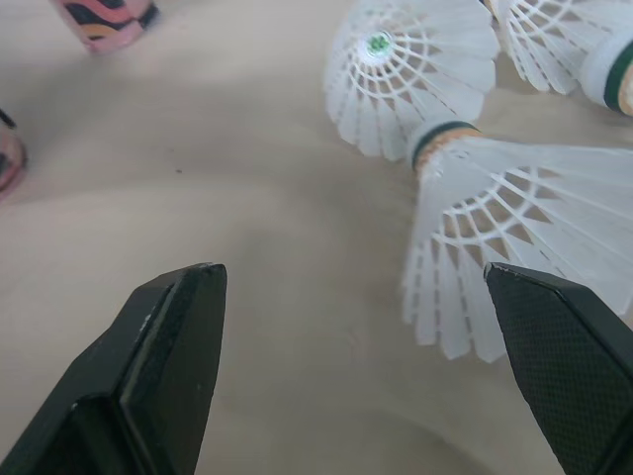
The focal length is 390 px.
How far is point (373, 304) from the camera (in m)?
0.125
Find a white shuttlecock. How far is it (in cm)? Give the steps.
Location: (409, 59)
Edge pixels: (324, 80), (495, 80)
Apparent size = 495 − 324 = 171 px
Real size ≈ 7.2 cm
Distance from the camera = focal length × real size / apparent size = 390 × 7.2 / 171 = 16.4 cm
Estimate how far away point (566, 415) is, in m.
0.068
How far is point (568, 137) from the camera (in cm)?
14.8
